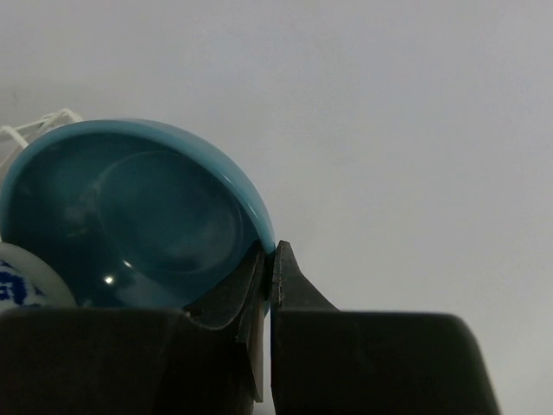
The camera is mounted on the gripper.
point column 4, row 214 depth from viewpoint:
5in
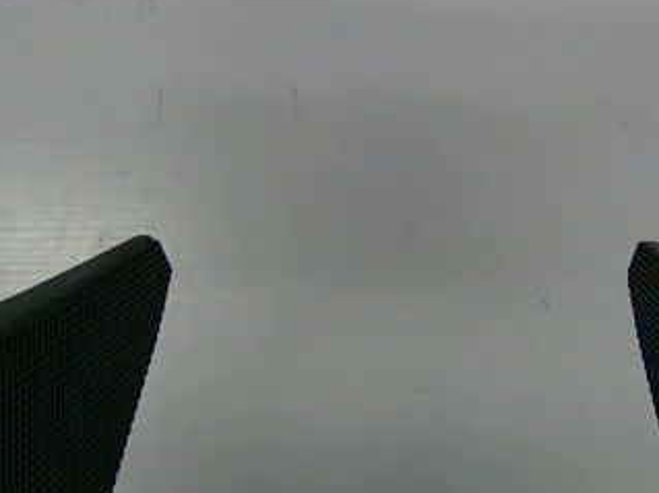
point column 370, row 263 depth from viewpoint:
16in
